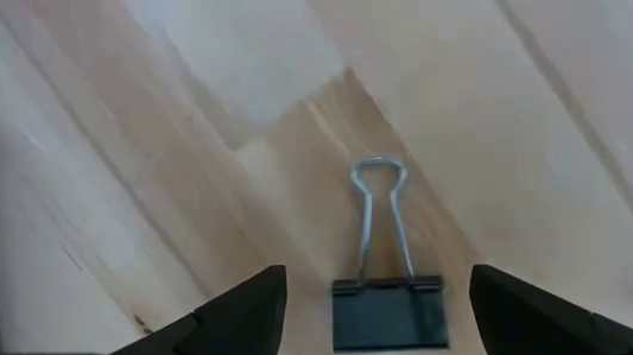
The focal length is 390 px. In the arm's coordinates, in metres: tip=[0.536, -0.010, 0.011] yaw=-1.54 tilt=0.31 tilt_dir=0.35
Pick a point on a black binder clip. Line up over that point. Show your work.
Black binder clip: pixel (390, 314)
Spot straight below the gripper: (381, 280)
Gap right in the image ≈ 0.003 m
Gap up in the image ≈ -0.010 m
Image right, in the arm's axes = (cos(yaw), sin(yaw)) = (cos(-1.54), sin(-1.54)) = (0.031, -1.000)
Image up, in the arm's axes = (-sin(yaw), cos(yaw)) = (1.000, 0.031)
Move = gap right × image right + gap up × image up = 0.003 × (0.031, -1.000) + (-0.010) × (1.000, 0.031) = (-0.010, -0.003) m
Target = tip + move = (0.536, -0.010) + (-0.010, -0.003) = (0.526, -0.013) m
Length of the move = √((-0.010)² + (-0.003)²) = 0.010 m
Lined up to begin with (within 0.02 m)? 0.010 < 0.02, so yes
